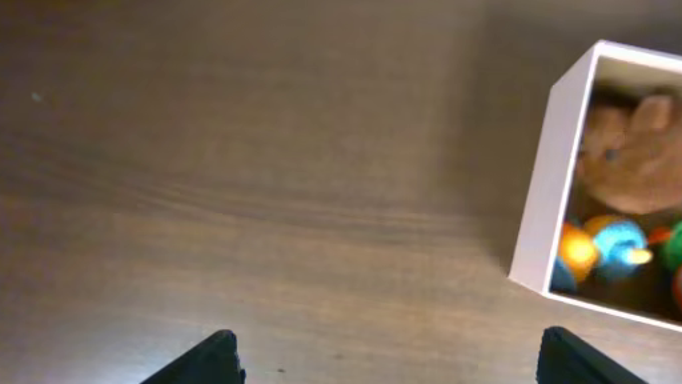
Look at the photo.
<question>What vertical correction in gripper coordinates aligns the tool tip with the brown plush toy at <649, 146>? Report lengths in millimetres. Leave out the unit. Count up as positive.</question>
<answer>-34</answer>
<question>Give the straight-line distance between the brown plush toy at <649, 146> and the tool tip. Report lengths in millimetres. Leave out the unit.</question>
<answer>304</answer>
